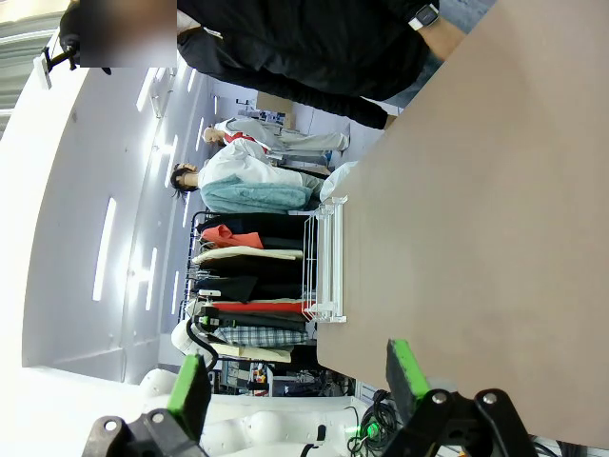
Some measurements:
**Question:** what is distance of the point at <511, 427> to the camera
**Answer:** 2.9 in

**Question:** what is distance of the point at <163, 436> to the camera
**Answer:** 3.2 in

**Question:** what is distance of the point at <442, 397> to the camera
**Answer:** 3.6 in

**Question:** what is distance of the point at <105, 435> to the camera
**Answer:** 3.1 in

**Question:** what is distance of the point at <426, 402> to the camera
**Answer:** 3.6 in

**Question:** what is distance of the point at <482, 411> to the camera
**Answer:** 3.2 in

